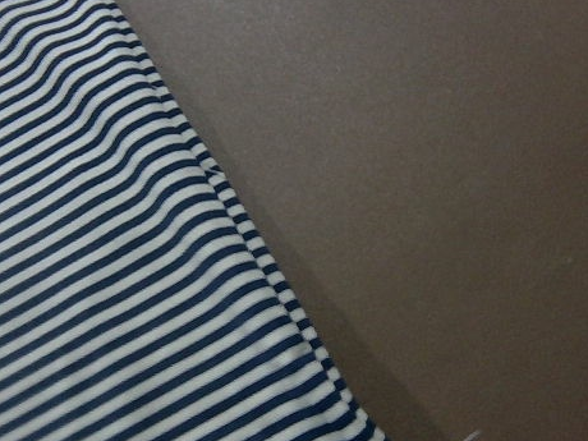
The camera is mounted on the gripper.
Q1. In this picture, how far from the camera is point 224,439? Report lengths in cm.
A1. I'd estimate 16.7 cm.

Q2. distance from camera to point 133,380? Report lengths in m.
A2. Looks like 0.178 m.

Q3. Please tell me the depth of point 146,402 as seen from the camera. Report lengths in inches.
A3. That's 6.9 in.

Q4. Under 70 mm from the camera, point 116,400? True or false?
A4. false

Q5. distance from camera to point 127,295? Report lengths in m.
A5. Maybe 0.184 m.

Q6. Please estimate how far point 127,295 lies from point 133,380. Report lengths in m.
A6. It's about 0.025 m.

